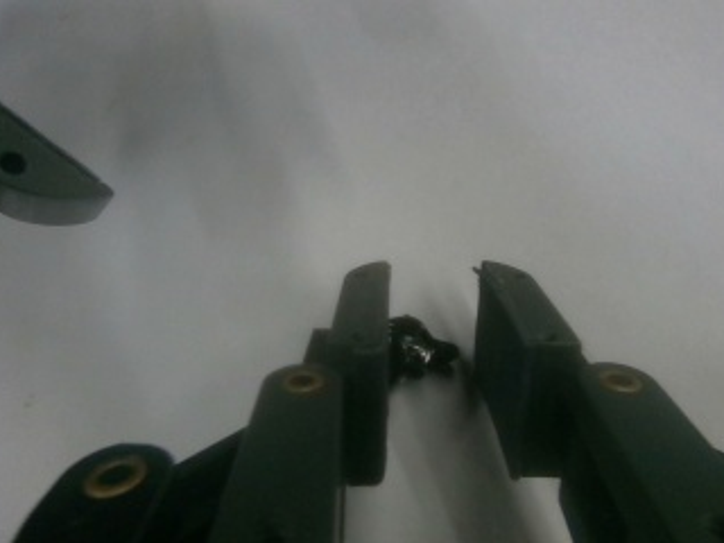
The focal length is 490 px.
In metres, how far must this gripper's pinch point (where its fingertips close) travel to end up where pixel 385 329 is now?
0.037

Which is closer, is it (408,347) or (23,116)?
(408,347)

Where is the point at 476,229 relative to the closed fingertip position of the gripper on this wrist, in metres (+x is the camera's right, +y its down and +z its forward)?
(0.016, -0.018, 0.021)

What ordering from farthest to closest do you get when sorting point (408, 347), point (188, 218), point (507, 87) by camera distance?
point (507, 87) → point (188, 218) → point (408, 347)

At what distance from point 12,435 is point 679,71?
0.218m

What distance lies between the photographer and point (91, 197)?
73 mm

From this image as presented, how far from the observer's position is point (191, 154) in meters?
0.154

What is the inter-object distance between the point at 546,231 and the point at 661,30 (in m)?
0.106

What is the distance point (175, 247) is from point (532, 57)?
0.134 meters

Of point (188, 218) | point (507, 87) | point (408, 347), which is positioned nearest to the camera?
point (408, 347)

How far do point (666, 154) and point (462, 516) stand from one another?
119 millimetres

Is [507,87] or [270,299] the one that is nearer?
[270,299]

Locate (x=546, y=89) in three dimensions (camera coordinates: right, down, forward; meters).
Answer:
(0.061, -0.061, 0.160)

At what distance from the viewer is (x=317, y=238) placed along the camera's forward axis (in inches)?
5.29

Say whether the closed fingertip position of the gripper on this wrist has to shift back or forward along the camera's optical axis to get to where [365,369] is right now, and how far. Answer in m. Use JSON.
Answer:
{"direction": "back", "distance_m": 0.040}

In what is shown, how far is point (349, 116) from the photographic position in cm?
15.9

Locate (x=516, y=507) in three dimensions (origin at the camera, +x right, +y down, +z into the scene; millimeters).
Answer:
(31, 47, 96)

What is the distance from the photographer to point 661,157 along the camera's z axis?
0.141 meters

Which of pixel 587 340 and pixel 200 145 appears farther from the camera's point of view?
pixel 200 145

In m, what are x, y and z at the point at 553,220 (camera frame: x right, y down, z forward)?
(0.053, -0.014, 0.132)

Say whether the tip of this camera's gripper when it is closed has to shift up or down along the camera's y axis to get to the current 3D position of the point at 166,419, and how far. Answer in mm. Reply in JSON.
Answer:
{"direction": "down", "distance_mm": 26}

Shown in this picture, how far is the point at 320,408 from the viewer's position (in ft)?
0.207

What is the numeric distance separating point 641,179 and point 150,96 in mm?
159

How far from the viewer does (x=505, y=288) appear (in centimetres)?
8.4

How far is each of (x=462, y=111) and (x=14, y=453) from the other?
0.148 meters

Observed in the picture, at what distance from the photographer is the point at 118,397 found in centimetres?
11.5

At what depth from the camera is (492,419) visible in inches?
3.78
